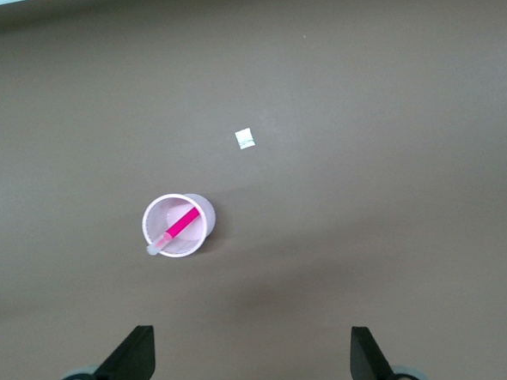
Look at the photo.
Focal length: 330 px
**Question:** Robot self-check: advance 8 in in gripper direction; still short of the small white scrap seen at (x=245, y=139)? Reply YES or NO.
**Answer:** YES

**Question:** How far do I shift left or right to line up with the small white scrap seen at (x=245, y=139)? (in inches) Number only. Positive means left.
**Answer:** +1.5

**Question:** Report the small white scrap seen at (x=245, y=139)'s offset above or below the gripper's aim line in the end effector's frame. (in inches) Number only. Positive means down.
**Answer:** -5.6

